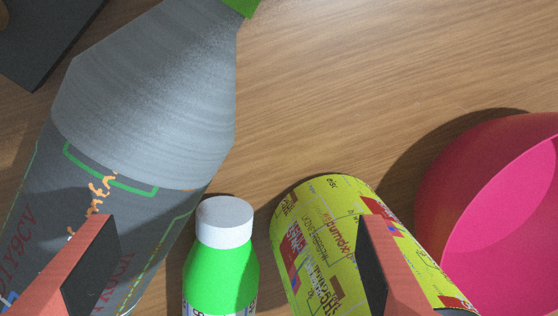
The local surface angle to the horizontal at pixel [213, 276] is 27°.
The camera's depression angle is 61°.
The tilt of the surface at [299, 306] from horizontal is 90°.
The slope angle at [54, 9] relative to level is 0°.
